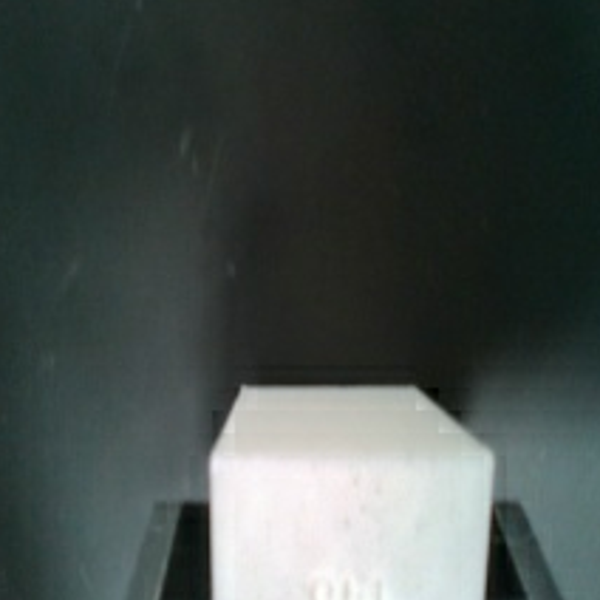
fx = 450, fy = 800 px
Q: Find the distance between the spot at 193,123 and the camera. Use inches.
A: Around 3.3 in.
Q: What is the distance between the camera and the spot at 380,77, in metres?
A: Around 0.081 m.
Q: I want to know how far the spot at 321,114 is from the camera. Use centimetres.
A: Around 8.3 cm.
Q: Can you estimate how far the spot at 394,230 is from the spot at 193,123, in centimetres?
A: Around 4.0 cm.
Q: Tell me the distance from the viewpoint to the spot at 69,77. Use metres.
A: Around 0.083 m.
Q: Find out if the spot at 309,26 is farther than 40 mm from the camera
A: Yep.
